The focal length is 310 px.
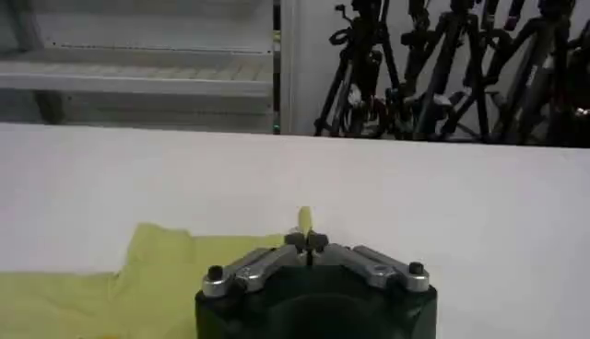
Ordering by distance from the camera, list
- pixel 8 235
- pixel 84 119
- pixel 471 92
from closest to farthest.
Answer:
1. pixel 8 235
2. pixel 471 92
3. pixel 84 119

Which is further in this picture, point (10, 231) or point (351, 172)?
point (351, 172)

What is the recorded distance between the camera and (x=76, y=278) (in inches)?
7.45

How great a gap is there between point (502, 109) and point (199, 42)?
1.097 metres

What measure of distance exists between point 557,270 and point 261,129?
1099 millimetres

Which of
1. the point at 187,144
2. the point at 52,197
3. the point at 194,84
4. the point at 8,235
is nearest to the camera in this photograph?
the point at 8,235

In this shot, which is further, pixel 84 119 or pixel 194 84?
pixel 84 119

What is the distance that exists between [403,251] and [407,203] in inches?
2.43

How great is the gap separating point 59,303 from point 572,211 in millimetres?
396

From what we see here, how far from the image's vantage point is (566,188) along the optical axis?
29.8 centimetres

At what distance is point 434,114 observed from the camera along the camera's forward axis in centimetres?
97.6

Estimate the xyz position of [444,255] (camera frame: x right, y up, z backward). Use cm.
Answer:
(10.4, -5.7, -21.6)

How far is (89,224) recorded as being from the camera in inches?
9.09

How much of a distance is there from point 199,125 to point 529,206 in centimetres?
115.9

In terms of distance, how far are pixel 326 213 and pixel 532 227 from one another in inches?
6.60

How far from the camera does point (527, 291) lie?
193 millimetres

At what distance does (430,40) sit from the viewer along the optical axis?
33.75 inches

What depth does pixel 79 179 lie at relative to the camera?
284mm

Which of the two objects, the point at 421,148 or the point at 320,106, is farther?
the point at 320,106

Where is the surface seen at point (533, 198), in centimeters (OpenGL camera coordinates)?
(21.9, -2.2, -28.2)

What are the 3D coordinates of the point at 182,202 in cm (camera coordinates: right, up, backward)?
(-9.8, -2.3, -25.8)

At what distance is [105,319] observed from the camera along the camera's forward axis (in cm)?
17.0

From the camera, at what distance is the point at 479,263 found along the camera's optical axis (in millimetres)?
212
